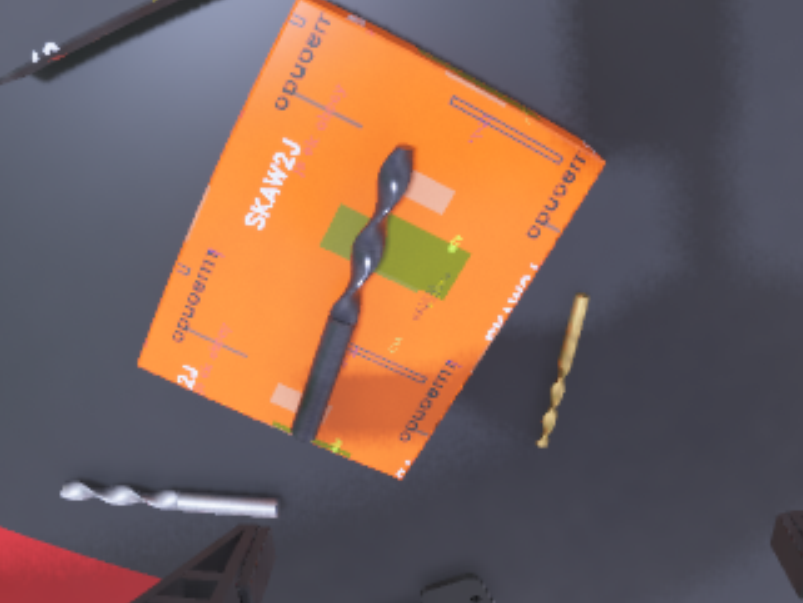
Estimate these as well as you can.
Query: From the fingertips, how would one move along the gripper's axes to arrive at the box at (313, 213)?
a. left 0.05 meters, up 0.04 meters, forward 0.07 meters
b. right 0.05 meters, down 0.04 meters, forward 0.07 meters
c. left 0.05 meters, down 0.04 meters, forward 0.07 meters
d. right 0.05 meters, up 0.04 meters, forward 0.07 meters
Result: a. left 0.05 meters, up 0.04 meters, forward 0.07 meters
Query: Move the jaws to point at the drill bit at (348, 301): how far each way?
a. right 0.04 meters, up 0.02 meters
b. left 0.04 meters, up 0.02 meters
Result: b. left 0.04 meters, up 0.02 meters
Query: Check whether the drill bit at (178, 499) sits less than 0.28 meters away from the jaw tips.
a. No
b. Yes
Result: b. Yes
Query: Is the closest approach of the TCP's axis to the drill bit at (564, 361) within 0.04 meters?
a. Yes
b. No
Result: a. Yes
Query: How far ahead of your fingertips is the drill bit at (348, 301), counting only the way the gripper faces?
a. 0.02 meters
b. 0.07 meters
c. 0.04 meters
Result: b. 0.07 meters
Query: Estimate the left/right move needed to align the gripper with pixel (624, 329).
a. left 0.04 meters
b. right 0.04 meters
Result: b. right 0.04 meters
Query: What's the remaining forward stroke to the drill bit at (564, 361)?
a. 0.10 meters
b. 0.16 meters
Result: a. 0.10 meters
